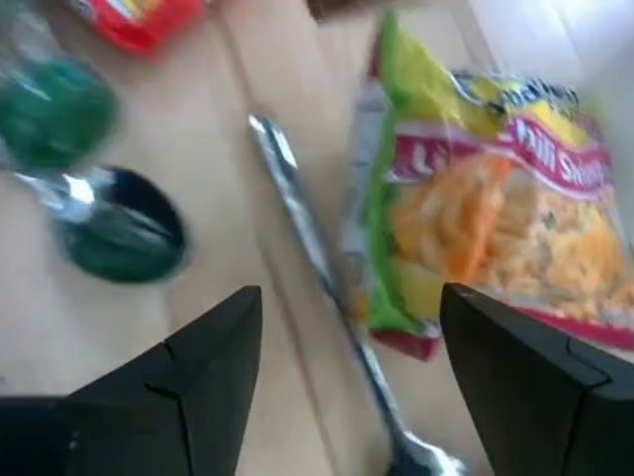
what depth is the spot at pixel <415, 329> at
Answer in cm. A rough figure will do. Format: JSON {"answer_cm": 12}
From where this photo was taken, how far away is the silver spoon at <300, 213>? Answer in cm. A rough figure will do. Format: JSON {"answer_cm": 18}
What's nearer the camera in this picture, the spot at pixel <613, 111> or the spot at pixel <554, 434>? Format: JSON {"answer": "spot at pixel <554, 434>"}
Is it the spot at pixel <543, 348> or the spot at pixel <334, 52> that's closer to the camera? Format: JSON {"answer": "spot at pixel <543, 348>"}
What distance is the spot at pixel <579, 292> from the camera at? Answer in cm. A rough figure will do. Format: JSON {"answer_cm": 14}
